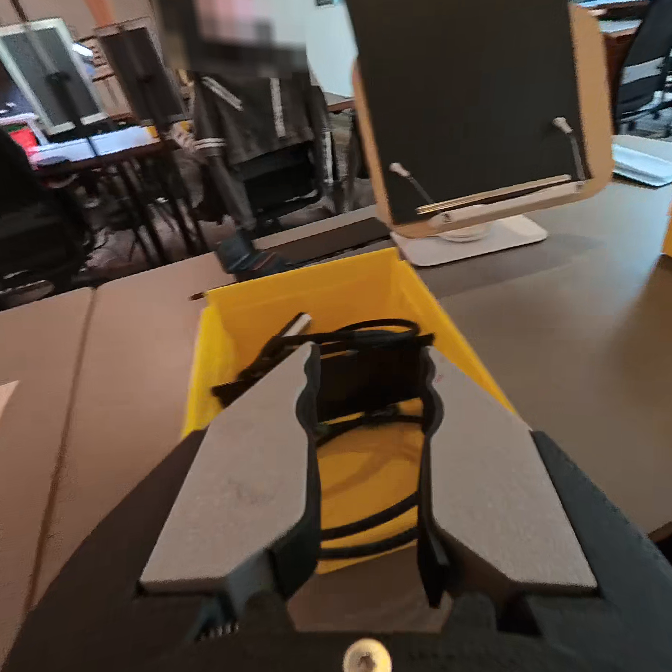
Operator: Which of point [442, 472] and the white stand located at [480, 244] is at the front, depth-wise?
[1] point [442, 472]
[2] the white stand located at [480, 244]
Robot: 1
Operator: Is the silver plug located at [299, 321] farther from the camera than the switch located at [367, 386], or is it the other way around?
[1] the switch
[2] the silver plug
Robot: 2
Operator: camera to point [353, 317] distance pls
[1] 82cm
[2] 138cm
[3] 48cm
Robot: 3
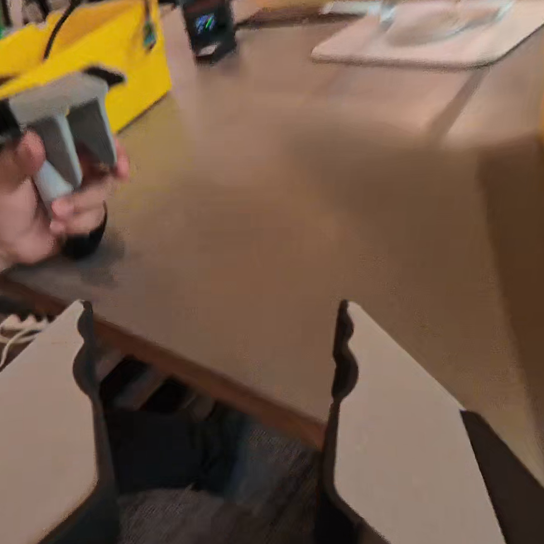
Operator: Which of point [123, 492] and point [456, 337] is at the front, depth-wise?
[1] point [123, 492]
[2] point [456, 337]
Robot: 2
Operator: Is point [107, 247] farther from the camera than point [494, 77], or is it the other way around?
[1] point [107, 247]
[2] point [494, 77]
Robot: 2
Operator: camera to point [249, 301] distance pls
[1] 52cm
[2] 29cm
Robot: 2
